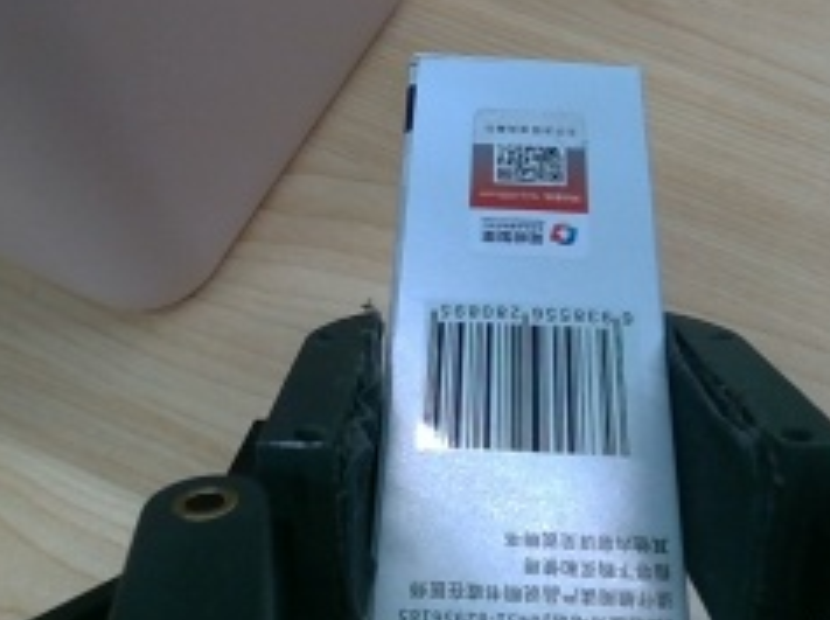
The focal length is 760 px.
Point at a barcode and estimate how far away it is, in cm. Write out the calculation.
Location: (527, 380)
Opposite edges: (429, 380), (625, 388)
Size in pixels = √((625 − 429)² + (388 − 380)²) = 196 px
Actual size ≈ 2.3 cm
Depth = focal length × actual size / size in pixels = 760 × 2.3 / 196 = 8.9 cm
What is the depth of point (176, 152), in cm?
15.9
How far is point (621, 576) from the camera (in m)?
0.08
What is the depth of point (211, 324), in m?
0.19
